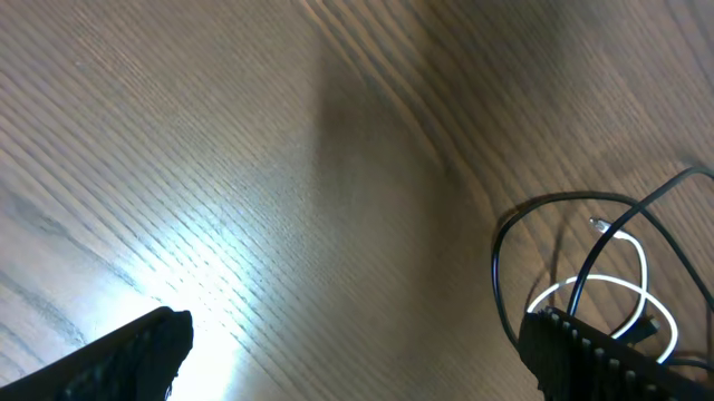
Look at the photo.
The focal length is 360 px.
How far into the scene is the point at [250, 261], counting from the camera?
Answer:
About 9.2 inches.
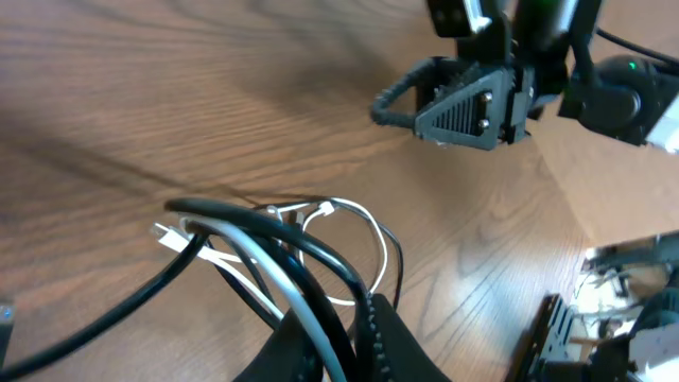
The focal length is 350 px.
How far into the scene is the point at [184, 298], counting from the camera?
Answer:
About 11.1 inches.
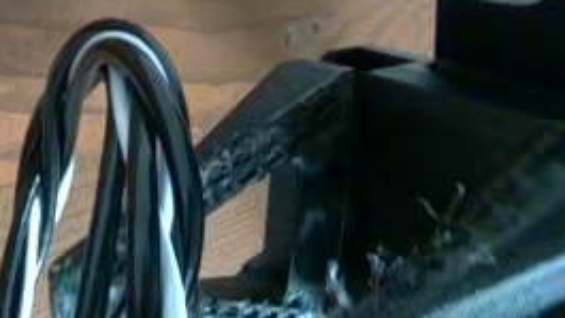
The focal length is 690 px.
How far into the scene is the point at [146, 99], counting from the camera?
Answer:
About 3.9 inches.
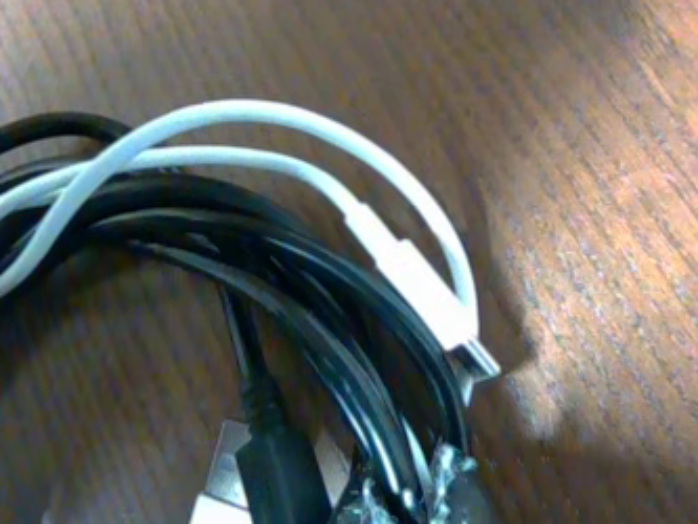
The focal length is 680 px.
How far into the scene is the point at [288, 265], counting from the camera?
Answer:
About 4.3 inches.
